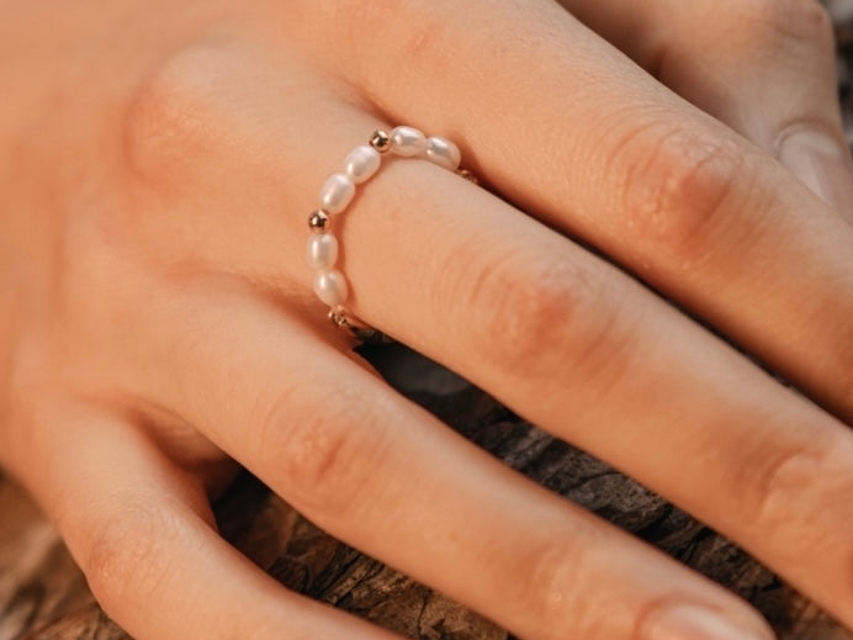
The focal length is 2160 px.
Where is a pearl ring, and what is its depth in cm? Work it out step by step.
Pixel: (345, 199)
Edges: (317, 296), (408, 126)
Apparent size = sqrt((408 - 317)^2 + (296 - 126)^2) = 193 px
Actual size: about 1.8 cm
Depth = focal length * actual size / apparent size = 2160 * 1.8 / 193 = 20.1 cm
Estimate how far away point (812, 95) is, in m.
0.210
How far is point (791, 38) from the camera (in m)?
0.211
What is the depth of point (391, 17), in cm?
20.9
